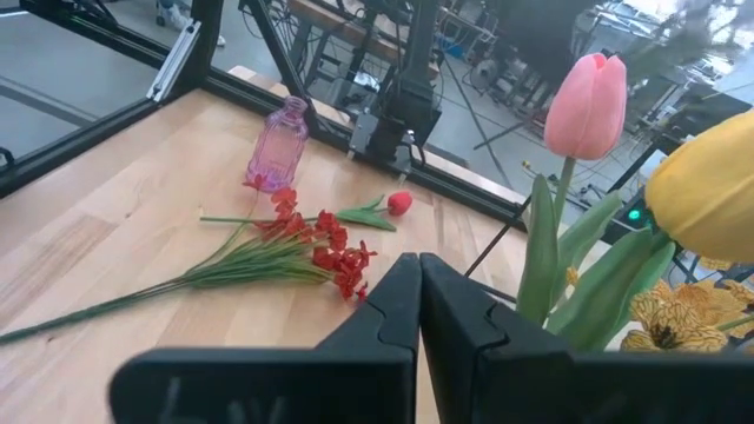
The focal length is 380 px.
Work out how long the pink tulip at <586, 105> is.
Answer:
approximately 1.9 in
Please compare the pink tulip at <586, 105> and the yellow tulip at <707, 193> and say which is nearer to the camera.
Answer:
the yellow tulip
